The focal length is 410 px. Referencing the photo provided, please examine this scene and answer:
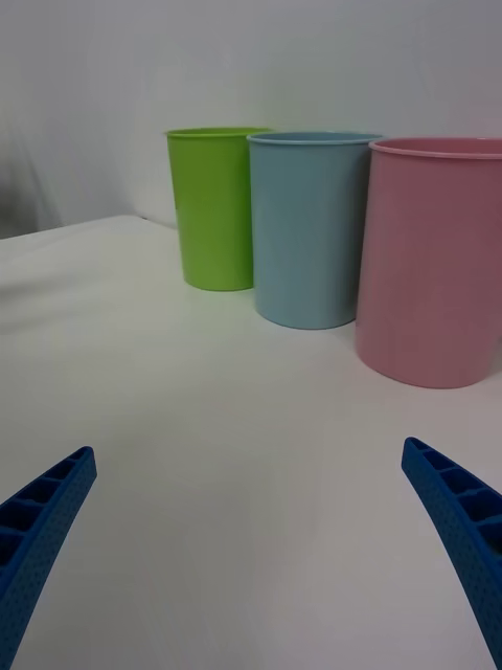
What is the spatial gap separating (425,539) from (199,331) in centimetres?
34.7

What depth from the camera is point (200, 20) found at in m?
0.669

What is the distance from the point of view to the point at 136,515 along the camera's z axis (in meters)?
0.297

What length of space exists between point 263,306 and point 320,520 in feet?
1.045

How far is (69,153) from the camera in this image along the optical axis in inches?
48.16

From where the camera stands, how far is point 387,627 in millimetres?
230

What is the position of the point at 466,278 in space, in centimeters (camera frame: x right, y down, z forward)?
(19.2, -5.2, 35.6)

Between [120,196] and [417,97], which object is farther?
[120,196]

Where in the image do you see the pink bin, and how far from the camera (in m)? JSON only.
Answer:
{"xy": [431, 272], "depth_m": 0.364}

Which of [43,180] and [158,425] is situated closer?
[158,425]

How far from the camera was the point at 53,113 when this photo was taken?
119.8cm

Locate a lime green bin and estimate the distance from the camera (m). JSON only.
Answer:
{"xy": [215, 210], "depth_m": 0.574}

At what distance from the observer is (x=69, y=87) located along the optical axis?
42.20 inches

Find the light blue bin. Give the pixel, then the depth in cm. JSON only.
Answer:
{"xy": [311, 236], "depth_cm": 46.8}

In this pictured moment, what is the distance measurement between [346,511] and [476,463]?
122 mm

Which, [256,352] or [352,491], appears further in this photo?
[256,352]

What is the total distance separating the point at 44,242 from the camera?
0.884 meters

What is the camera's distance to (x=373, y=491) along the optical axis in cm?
31.0

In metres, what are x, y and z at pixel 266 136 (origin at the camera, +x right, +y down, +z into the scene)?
(0.025, -0.260, 0.528)

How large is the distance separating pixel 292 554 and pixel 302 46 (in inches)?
24.23
